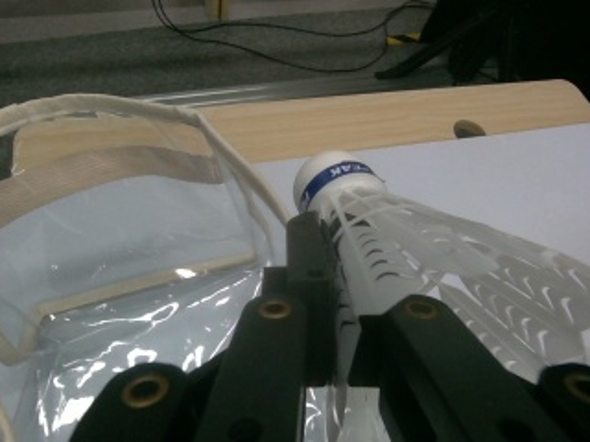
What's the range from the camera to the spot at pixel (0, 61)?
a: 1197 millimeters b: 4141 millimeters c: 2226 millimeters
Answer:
a
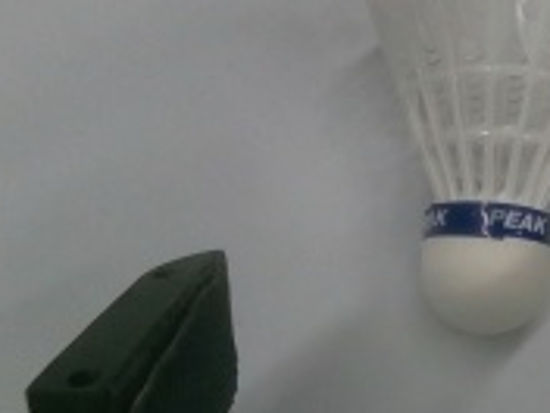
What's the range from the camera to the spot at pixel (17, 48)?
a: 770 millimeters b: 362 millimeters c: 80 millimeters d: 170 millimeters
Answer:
d
